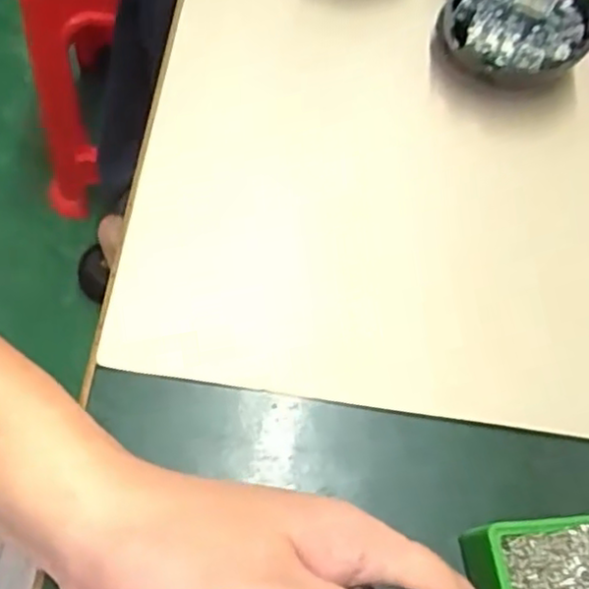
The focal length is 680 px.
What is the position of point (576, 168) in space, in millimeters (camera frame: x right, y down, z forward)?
(138, -63, 363)

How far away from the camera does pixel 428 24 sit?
377 mm

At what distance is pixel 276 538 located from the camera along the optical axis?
0.653ft

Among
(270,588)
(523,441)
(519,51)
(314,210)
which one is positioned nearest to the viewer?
(270,588)

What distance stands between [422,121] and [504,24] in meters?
0.060

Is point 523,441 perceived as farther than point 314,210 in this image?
No

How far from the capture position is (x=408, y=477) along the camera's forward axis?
0.932 feet

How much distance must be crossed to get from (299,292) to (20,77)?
1.074m

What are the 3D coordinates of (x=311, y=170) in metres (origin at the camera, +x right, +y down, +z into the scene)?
(0.008, -0.078, 0.436)

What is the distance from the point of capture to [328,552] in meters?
0.204

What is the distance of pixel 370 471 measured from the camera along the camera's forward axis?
0.284 metres

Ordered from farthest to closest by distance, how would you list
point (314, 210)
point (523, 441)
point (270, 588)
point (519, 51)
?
point (314, 210)
point (519, 51)
point (523, 441)
point (270, 588)

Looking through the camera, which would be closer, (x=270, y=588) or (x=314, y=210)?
(x=270, y=588)

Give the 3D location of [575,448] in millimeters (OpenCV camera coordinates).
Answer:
(112, 63, 291)

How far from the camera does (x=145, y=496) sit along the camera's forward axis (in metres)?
0.207

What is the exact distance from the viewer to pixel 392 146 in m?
0.396

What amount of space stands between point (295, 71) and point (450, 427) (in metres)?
0.241

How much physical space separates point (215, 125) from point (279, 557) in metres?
0.327

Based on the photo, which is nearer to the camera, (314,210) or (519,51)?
(519,51)

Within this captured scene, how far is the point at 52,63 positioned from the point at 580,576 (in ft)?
2.888

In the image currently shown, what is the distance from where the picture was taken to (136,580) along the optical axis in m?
0.187

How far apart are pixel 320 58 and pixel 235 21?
0.063 meters

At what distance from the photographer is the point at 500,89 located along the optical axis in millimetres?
363
